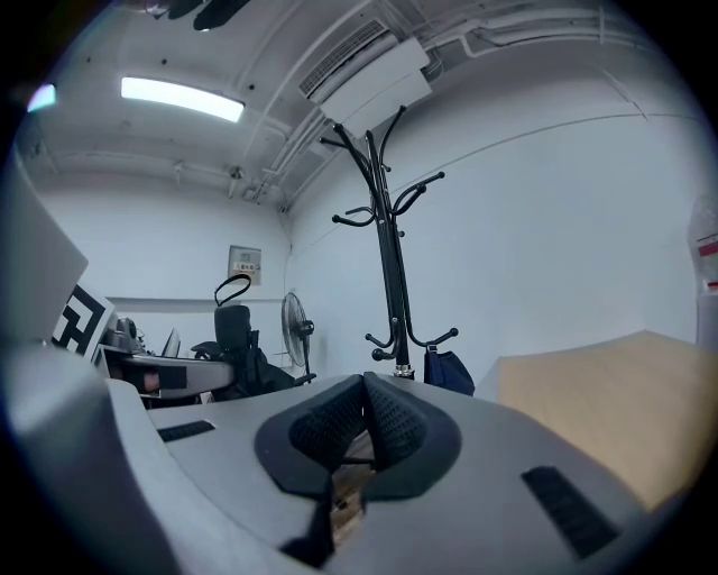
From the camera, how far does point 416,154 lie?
1.427m

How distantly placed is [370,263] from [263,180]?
2.210 metres

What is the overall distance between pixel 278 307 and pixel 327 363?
1.243m

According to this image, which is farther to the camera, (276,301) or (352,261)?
(276,301)

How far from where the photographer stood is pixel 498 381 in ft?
2.891

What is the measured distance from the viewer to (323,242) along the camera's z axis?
225.1 centimetres

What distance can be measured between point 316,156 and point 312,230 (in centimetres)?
113.3

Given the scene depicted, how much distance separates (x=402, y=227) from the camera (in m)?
1.503

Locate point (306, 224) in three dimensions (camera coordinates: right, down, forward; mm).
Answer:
(-844, -1006, 2584)

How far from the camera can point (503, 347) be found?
35.82 inches

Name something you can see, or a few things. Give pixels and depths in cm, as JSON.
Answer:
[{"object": "dark blue bag", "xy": [448, 370], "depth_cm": 37.9}, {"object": "coat stand", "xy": [388, 235], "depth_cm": 46.7}]

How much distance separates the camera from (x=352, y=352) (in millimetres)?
1767

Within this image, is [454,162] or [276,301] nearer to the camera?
[454,162]

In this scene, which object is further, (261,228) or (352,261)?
(261,228)

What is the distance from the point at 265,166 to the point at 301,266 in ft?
5.401

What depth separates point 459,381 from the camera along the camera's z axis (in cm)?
36.5

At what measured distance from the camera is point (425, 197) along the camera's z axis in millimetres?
1364

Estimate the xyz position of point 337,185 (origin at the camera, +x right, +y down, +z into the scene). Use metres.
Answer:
(-0.311, -1.411, 2.173)
